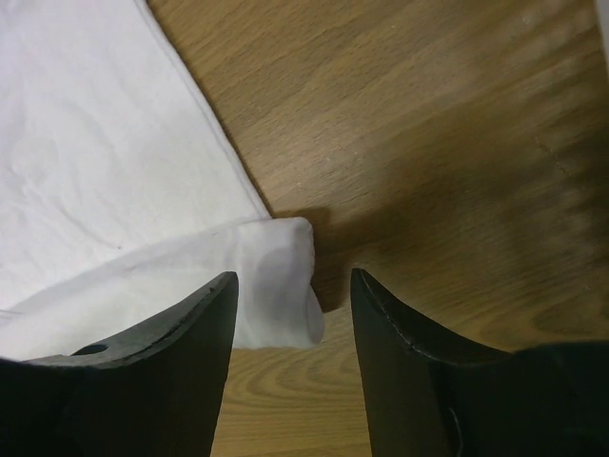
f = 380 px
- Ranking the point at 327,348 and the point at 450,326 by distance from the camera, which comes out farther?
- the point at 327,348
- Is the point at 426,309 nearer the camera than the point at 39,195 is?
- yes
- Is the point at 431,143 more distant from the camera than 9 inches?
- no
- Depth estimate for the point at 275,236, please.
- 6.7 inches
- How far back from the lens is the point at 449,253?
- 6.1 inches
